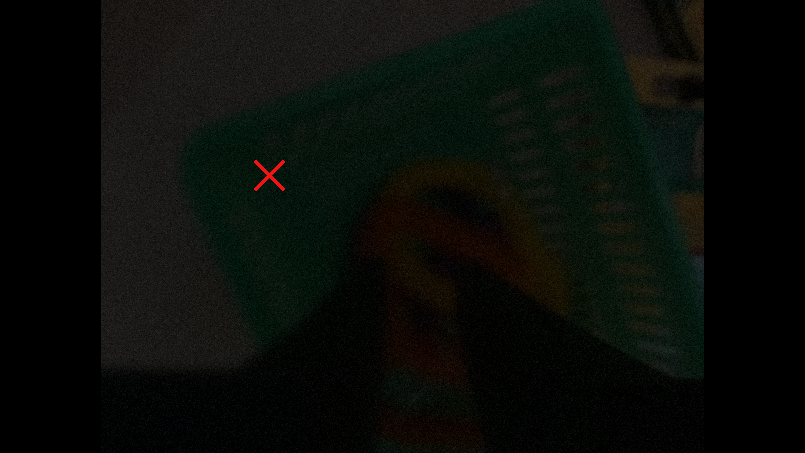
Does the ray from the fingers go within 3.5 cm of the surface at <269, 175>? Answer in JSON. {"estimate": false}
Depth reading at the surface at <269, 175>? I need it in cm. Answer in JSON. {"estimate_cm": 16.1}
